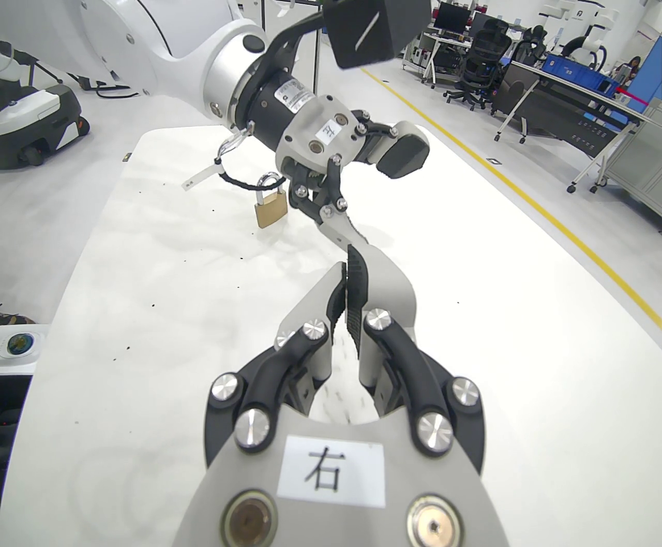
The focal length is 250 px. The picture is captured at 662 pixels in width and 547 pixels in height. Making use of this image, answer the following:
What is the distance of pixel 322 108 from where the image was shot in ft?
0.615

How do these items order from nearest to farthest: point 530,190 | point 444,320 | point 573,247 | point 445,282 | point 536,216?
1. point 444,320
2. point 445,282
3. point 573,247
4. point 536,216
5. point 530,190

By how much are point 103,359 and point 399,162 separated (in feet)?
1.027

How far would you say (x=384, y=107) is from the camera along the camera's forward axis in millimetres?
3050

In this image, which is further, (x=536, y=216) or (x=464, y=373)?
(x=536, y=216)

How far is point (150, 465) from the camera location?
146 millimetres

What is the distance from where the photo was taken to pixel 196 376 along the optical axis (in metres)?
0.186

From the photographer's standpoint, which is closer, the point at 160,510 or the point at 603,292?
the point at 160,510

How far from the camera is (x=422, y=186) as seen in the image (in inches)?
16.16

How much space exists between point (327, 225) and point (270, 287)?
9.8 centimetres

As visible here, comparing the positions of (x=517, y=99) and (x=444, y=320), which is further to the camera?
(x=517, y=99)

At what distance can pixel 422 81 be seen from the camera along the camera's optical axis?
4.221 meters

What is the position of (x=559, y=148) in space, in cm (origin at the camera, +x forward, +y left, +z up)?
(286.0, -272.5, 134.2)

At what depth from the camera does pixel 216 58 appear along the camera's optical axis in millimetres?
162

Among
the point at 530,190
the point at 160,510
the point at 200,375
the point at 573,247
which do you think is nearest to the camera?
the point at 160,510

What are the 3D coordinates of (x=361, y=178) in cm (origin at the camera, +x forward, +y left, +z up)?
(41.0, -4.5, 13.5)

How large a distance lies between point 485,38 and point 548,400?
490.5 centimetres

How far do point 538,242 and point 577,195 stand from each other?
8.660 ft

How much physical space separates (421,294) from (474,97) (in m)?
4.717

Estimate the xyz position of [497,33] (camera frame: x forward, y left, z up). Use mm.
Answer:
(3218, -2268, 3167)

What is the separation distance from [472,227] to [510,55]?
485.4 cm

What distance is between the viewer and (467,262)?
11.72 inches

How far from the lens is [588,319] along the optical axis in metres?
0.253
